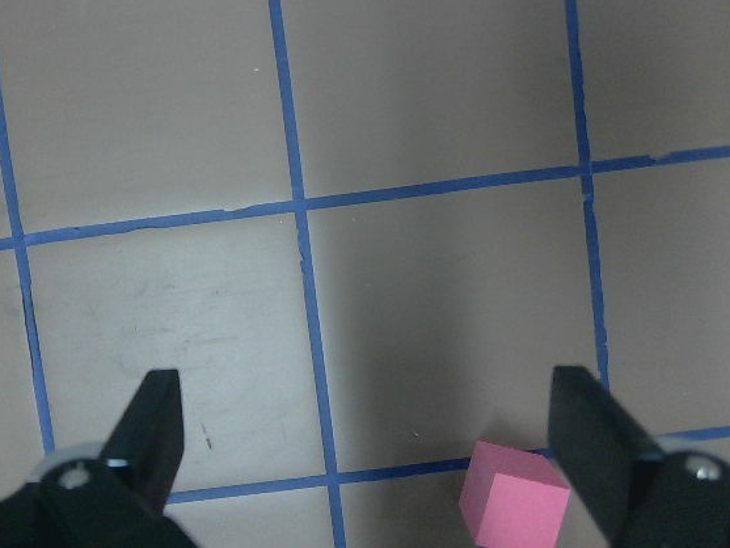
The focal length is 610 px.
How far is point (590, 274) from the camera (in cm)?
51.1
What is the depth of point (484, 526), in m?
0.466
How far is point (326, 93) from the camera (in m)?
0.503
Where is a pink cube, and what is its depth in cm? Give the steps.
Location: (513, 502)
Opposite edges: (463, 490), (564, 513)
Size in the image = √((564 − 463)² + (513 − 490)²) = 104 px
Physical size ≈ 8.0 cm
Distance = focal length × physical size ÷ size in the image = 610 × 8.0 ÷ 104 = 46.9 cm
